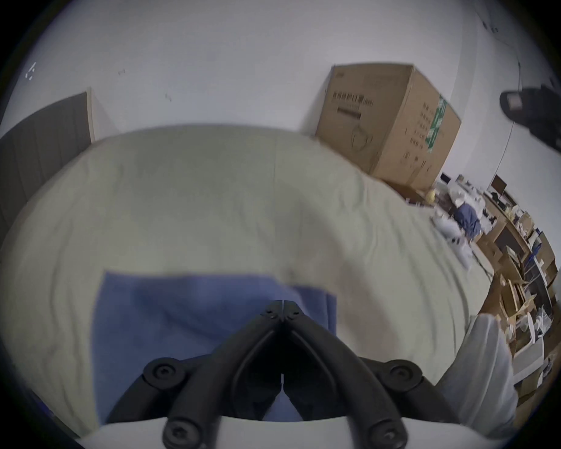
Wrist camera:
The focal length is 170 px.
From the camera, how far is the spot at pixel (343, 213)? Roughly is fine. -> That's 35 centimetres.
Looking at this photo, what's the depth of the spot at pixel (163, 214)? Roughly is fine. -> About 24 centimetres.
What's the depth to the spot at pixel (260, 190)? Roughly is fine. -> The spot at pixel (260, 190) sits about 35 centimetres away.
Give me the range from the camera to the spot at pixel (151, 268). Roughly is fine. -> Its depth is about 17 centimetres.
